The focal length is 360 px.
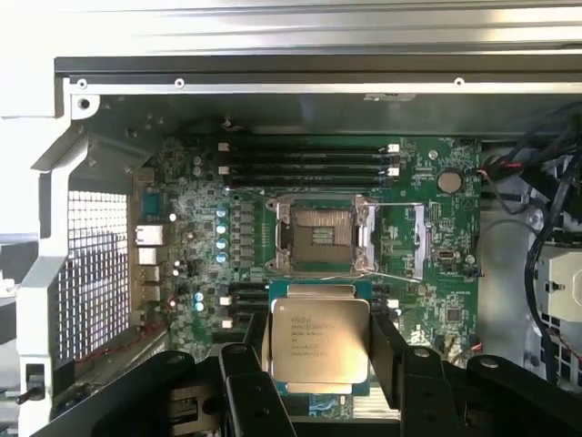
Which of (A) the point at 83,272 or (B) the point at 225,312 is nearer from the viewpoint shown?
(A) the point at 83,272

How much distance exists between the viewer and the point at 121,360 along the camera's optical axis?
0.267 metres

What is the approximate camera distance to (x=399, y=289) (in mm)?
331

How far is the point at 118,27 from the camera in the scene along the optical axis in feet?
0.577

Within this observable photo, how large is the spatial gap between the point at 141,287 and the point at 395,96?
0.855 ft

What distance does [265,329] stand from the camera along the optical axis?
133mm

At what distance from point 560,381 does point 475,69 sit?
0.291 m

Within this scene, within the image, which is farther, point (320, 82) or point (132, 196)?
point (132, 196)

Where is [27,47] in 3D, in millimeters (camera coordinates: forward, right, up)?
(181, -134, 89)

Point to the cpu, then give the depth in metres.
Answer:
(320, 339), 0.140 metres

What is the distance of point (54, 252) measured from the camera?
7.91 inches

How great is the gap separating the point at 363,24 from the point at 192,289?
10.32 inches

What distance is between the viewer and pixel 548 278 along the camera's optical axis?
253mm

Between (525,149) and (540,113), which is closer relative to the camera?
(540,113)

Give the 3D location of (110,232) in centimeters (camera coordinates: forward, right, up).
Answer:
(26.7, -13.5, -0.7)

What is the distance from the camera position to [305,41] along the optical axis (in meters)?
0.175

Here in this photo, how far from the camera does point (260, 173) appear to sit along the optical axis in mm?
328

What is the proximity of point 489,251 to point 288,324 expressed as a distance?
275 millimetres
